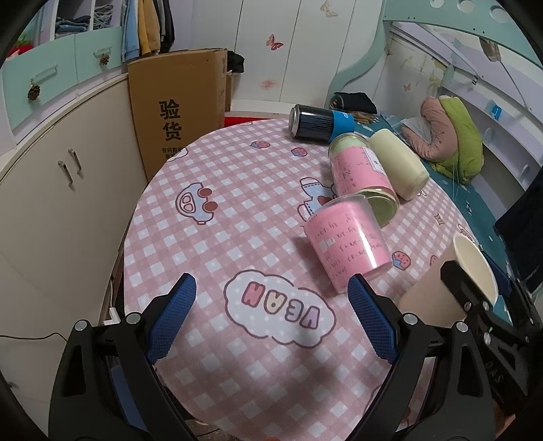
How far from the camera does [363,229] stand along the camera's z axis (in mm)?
155

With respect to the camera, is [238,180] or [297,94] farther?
[297,94]

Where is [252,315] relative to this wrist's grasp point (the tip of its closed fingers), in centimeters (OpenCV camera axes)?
(-1.5, 4.3, 2.3)

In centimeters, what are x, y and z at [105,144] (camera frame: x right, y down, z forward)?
(-69.0, -30.4, 61.5)

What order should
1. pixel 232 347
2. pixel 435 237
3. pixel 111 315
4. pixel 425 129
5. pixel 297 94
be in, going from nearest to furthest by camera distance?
pixel 232 347
pixel 435 237
pixel 111 315
pixel 425 129
pixel 297 94

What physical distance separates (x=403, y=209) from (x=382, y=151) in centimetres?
9.2

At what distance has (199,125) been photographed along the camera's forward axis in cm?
87.0

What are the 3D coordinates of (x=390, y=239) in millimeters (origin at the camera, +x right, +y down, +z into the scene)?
(146, 26, 227)

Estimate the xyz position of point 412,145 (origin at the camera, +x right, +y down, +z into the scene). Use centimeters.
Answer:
(103.0, -53.6, 120.9)

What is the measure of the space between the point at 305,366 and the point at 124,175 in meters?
1.06

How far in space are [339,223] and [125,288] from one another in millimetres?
194

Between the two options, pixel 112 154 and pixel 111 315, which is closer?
pixel 111 315

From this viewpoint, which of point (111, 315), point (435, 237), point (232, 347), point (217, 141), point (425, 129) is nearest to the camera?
point (232, 347)

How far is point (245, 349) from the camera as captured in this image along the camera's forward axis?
134 mm

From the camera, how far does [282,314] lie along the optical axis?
0.514 ft

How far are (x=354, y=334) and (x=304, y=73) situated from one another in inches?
65.10

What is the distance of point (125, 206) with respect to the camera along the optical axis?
0.86 meters

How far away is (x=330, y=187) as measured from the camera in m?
0.28

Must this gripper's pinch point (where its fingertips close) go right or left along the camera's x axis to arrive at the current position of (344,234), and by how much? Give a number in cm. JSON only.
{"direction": "right", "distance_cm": 5.6}

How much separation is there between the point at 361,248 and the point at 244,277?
100 mm

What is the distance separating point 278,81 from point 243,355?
1648mm

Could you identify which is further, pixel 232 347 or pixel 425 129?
pixel 425 129

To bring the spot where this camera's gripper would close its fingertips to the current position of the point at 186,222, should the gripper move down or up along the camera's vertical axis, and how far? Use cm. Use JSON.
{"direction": "up", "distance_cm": 3.0}

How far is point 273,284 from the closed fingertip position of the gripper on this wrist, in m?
0.05

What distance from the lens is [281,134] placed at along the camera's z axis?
367 mm

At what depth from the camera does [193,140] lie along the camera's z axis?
92.6 cm

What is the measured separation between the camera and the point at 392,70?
3.899 ft
